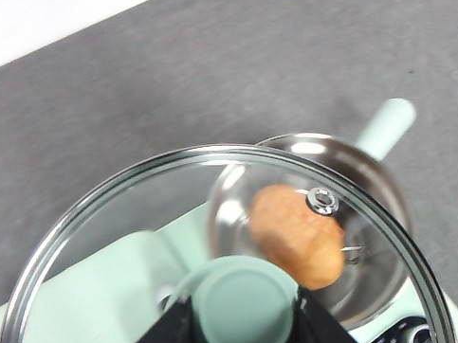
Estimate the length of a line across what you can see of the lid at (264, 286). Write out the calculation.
True span ≈ 15.0 cm
Edges: (16, 286), (437, 286)
Span in pixels = 437 - 16 = 421 px
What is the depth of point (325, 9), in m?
0.595
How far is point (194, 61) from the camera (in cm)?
55.0
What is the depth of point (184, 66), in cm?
54.6
